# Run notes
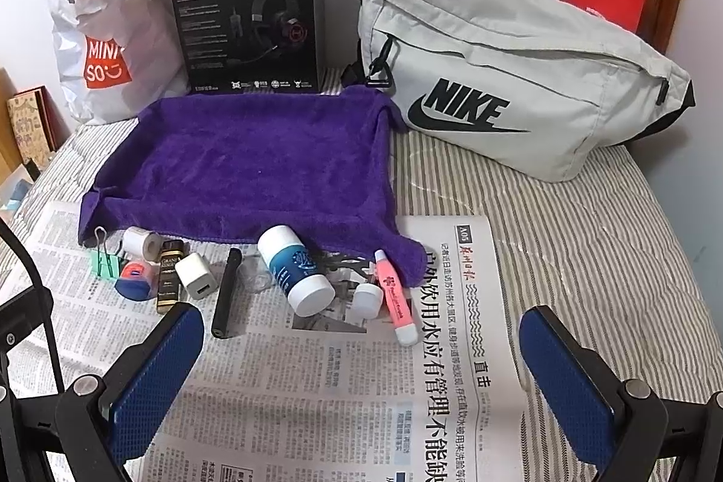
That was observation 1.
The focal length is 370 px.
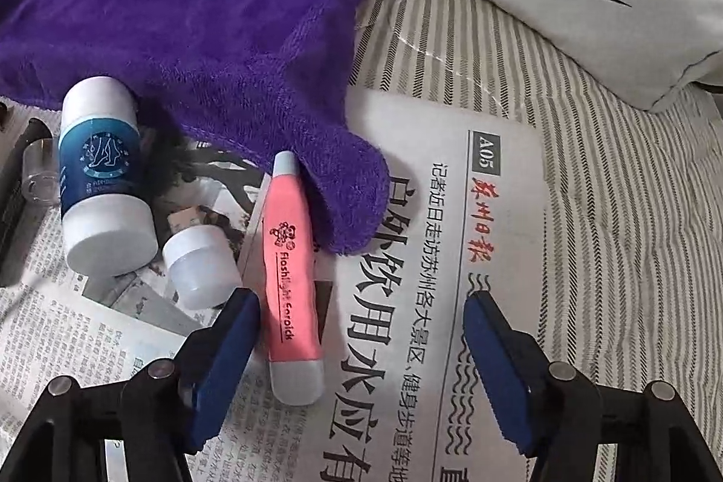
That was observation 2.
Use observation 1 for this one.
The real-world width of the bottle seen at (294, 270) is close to 4 cm.
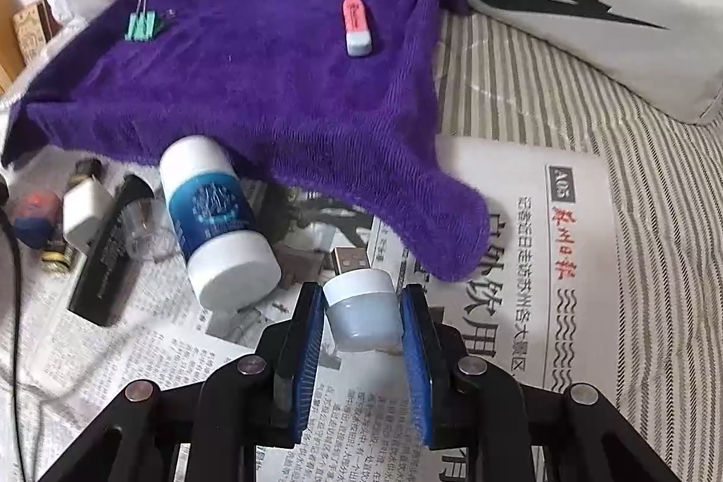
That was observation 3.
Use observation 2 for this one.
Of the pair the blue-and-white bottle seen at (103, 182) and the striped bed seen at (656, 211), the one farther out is the striped bed.
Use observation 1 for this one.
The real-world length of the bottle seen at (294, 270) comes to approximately 8 cm.
